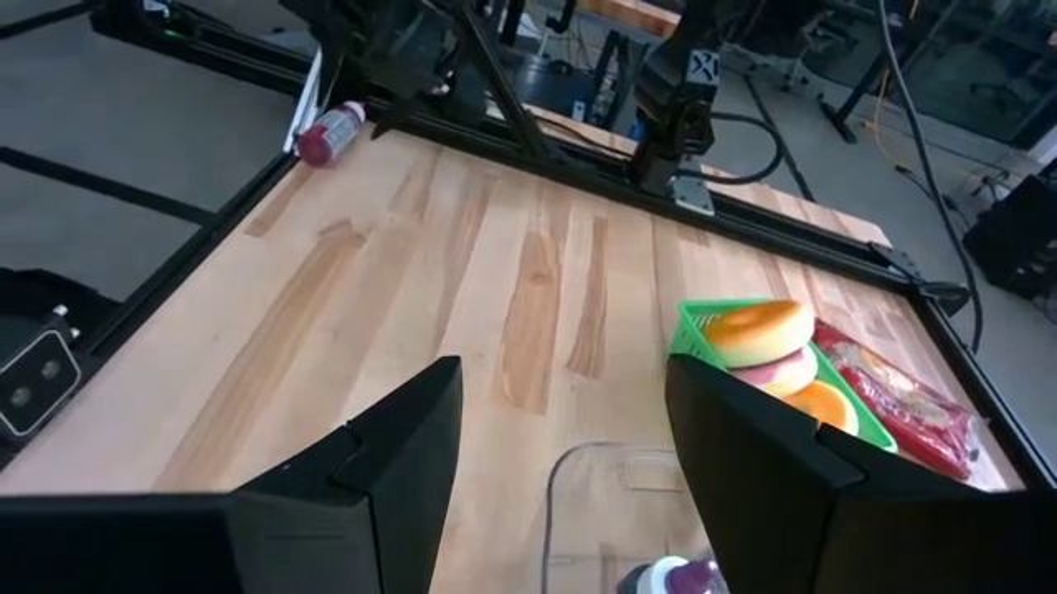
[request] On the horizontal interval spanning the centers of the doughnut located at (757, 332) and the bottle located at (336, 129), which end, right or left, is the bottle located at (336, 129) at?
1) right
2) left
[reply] 2
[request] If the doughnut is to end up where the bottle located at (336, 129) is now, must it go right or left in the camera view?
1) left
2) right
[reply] 1
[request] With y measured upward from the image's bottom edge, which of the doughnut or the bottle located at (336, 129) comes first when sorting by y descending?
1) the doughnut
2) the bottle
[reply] 2
